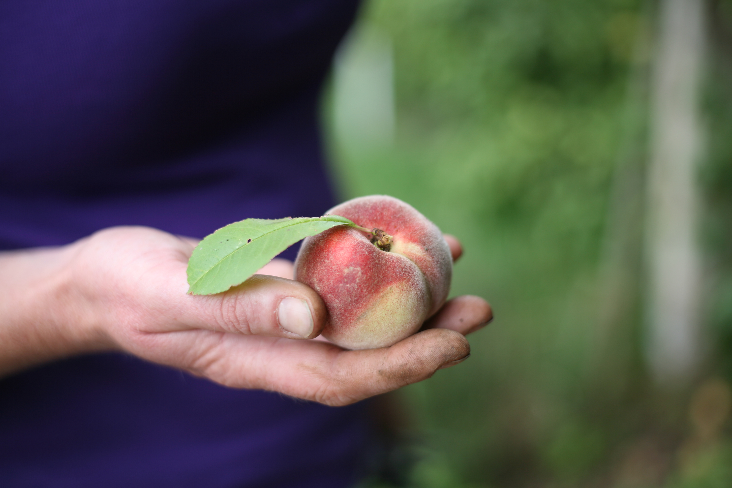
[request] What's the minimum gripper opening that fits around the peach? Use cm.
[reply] The peach is approximately 6.4 cm in width.
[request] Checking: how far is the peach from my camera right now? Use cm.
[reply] Relative to the camera, the peach sits at a depth of 30.3 cm.
